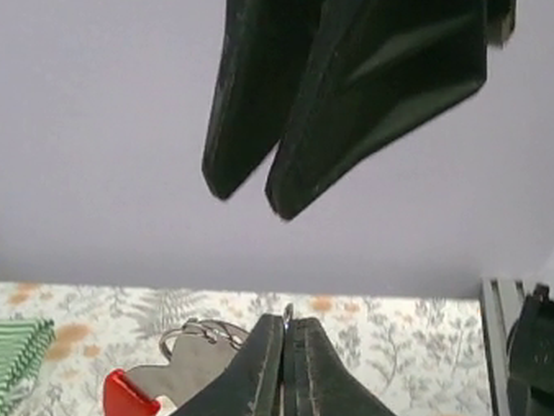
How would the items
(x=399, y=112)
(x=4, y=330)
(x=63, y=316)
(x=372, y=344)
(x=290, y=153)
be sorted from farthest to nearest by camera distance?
(x=63, y=316)
(x=4, y=330)
(x=372, y=344)
(x=399, y=112)
(x=290, y=153)

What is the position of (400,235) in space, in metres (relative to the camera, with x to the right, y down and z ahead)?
(0.159, 0.035, 0.811)

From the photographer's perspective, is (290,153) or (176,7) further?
(176,7)

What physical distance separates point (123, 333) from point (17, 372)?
129 mm

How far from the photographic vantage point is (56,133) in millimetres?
862

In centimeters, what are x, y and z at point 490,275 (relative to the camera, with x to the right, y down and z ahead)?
(27.5, 8.8, 80.6)

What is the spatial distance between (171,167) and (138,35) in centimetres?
16.8

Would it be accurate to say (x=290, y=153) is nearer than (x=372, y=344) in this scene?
Yes

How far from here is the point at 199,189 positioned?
0.85 metres

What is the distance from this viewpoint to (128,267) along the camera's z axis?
0.91 metres

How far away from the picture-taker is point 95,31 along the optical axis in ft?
2.63

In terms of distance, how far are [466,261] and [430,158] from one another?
0.476 feet

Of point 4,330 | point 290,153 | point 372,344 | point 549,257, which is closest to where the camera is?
point 290,153

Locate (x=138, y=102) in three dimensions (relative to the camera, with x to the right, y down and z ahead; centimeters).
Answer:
(-17.4, -13.2, 82.2)

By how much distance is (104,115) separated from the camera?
2.750 feet

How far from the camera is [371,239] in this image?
2.696ft

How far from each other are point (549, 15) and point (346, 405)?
70.2 cm

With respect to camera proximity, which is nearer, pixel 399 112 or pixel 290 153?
pixel 290 153

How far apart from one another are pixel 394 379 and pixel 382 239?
0.767 feet

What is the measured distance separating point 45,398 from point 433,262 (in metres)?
0.49

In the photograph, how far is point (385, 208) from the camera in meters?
0.80

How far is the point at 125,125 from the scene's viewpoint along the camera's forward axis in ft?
2.74

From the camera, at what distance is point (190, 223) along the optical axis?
863 mm
